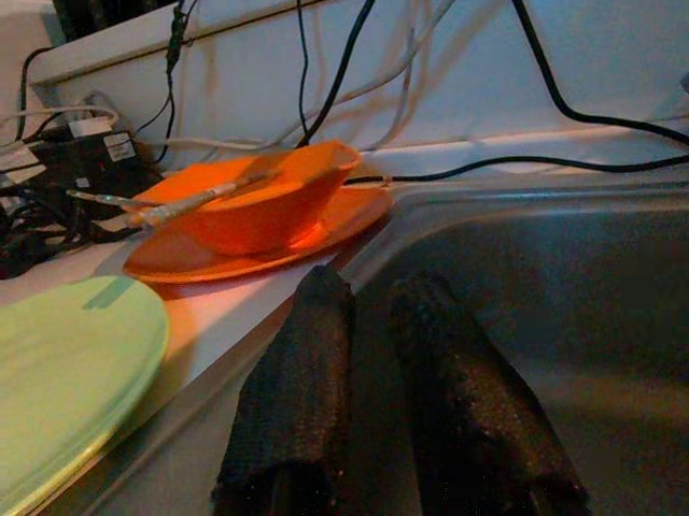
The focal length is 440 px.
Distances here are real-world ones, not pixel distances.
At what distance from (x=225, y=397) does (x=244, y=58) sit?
43.1cm

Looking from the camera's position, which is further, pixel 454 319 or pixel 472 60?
pixel 472 60

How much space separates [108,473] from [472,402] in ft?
0.489

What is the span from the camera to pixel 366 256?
0.303 metres

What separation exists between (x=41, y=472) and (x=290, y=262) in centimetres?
19.1

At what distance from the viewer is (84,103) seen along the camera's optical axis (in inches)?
26.50

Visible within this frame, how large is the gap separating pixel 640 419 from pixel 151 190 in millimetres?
434

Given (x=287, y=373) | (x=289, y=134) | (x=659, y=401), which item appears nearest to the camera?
(x=287, y=373)

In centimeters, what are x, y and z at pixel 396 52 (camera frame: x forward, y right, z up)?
(42.1, 5.1, 19.8)

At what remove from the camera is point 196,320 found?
0.849 feet

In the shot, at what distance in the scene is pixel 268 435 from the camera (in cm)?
5.7

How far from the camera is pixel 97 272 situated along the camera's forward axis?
0.380 metres

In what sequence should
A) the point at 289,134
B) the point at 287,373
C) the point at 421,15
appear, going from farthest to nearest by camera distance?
the point at 289,134, the point at 421,15, the point at 287,373

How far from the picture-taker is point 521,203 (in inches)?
13.63

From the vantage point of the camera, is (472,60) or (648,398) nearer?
(648,398)

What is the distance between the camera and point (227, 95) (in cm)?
53.5

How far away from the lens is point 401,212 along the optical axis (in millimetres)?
371

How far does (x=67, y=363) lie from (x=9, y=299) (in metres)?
0.193

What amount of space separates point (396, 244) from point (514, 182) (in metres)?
0.145

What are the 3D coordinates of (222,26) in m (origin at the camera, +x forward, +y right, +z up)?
(0.485, -0.138, 0.258)

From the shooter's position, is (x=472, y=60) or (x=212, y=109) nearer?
(x=472, y=60)

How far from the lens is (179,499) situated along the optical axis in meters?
0.142

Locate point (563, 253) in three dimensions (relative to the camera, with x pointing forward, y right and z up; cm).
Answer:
(33.4, 17.0, 0.1)
